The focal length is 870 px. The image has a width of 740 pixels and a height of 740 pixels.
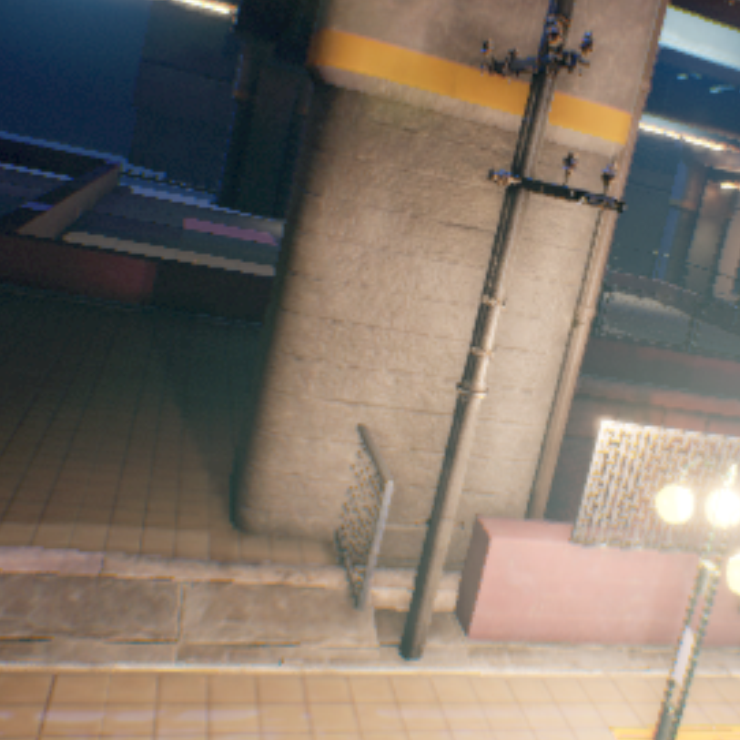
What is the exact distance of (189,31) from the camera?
46293 millimetres

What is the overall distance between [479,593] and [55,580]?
346 cm

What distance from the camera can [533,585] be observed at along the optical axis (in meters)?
8.16

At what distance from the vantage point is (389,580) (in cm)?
859

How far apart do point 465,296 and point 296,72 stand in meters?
29.7

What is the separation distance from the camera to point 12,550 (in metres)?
8.10

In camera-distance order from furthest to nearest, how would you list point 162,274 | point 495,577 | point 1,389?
point 162,274 → point 1,389 → point 495,577

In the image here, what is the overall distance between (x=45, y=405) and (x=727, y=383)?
15218mm

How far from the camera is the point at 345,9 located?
7931 mm

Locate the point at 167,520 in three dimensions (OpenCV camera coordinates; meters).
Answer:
(-1.84, 1.39, 9.22)

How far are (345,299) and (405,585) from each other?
9.06ft

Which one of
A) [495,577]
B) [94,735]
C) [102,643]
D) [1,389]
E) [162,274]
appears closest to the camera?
[94,735]

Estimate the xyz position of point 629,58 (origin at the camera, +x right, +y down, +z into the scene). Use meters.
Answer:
(2.67, -3.22, 8.39)

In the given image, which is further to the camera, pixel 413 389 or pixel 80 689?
pixel 413 389

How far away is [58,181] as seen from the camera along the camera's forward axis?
34.7m

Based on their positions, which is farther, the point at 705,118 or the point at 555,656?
the point at 705,118

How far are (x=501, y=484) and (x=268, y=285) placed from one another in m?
9.45

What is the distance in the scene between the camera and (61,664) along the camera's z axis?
7137 millimetres

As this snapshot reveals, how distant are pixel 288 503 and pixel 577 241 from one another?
3.95 metres

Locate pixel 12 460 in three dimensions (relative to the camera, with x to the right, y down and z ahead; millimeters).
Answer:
(-3522, 838, 9977)

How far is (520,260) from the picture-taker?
29.0 feet

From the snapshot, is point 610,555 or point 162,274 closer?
point 610,555

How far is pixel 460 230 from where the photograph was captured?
865cm
